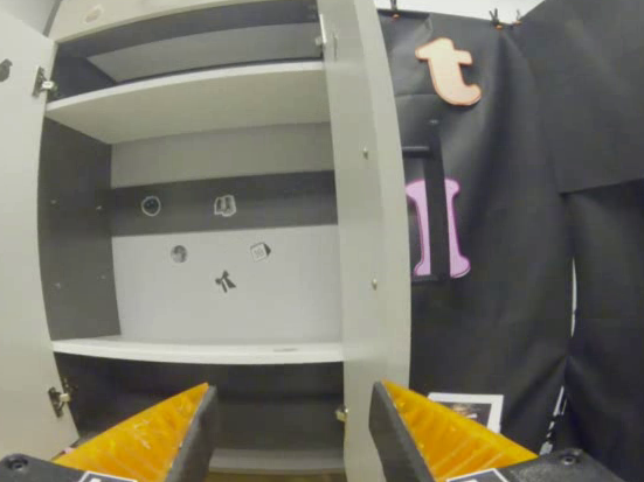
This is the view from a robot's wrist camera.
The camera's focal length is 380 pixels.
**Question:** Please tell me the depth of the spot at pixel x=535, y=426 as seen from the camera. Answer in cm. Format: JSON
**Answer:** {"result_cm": 103}

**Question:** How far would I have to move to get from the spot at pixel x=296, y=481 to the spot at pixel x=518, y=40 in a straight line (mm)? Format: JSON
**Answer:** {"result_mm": 1601}

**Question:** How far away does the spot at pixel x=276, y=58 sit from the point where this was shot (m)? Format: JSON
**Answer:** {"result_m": 0.69}

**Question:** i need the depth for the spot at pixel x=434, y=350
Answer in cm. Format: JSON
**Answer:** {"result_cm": 99}

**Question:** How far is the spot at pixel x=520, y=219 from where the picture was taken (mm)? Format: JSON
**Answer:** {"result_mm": 999}

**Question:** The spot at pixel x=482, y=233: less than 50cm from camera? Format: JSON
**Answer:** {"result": false}

